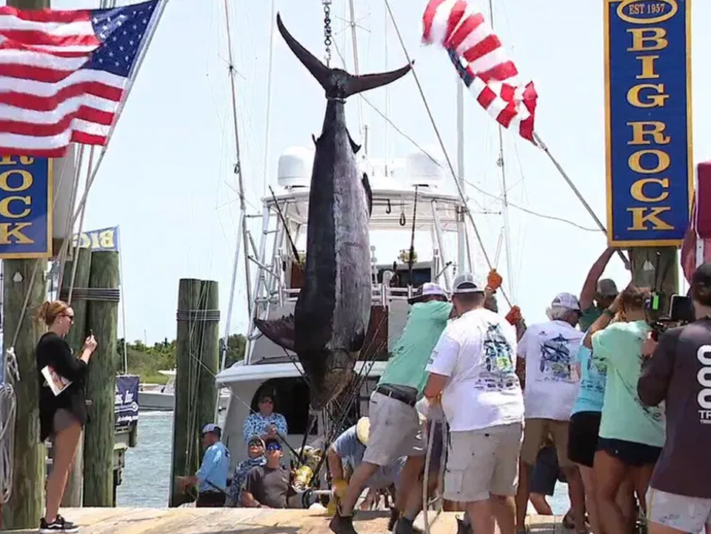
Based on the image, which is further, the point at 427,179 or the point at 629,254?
the point at 427,179

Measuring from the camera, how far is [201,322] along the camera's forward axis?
11.4 m

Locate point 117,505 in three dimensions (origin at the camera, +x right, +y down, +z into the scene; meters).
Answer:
(-3.01, 3.01, 14.30)

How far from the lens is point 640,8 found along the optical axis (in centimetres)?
514

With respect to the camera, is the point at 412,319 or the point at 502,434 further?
the point at 412,319

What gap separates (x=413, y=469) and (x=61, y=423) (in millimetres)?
1789

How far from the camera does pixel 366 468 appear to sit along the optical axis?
5.50 meters

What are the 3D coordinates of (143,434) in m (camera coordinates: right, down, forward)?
(-6.80, 5.35, 36.24)

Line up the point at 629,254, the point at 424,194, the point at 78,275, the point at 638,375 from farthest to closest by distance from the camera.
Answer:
the point at 424,194 → the point at 78,275 → the point at 629,254 → the point at 638,375

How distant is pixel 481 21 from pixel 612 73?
1.22m

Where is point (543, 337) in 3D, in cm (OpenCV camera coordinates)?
(90, 34, 541)

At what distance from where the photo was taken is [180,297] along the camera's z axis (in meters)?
11.3

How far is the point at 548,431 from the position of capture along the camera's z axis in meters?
5.55

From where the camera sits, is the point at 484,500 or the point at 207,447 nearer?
the point at 484,500

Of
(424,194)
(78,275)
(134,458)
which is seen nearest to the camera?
(78,275)

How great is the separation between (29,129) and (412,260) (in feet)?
15.6

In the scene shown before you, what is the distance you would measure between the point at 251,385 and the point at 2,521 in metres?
4.91

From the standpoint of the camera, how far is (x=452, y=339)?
14.9 ft

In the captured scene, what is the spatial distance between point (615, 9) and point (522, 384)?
2.34 meters

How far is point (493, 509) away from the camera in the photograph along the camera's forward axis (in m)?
4.67

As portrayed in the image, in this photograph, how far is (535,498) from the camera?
6.77 m

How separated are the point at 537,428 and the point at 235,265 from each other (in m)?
6.10

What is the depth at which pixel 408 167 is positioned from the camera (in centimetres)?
1138
